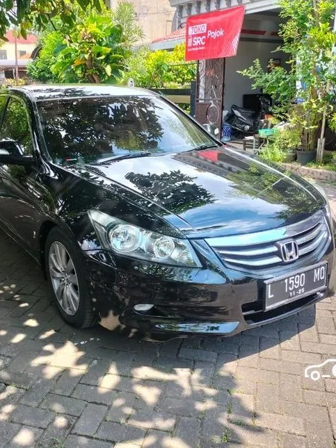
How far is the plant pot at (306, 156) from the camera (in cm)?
850.0
